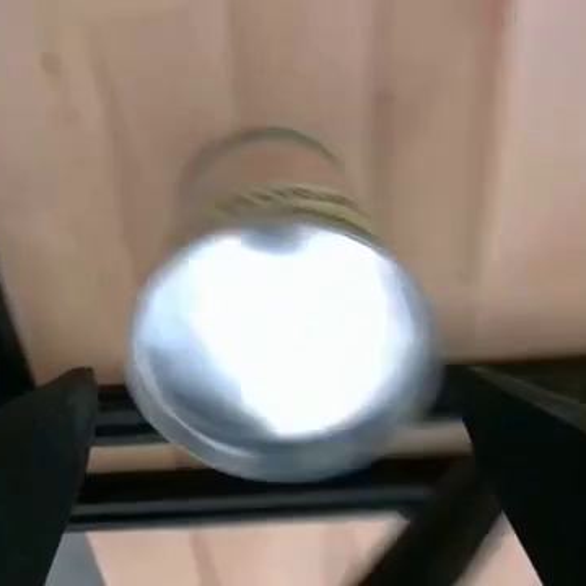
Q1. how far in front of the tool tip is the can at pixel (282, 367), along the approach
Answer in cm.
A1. Still 0.8 cm.

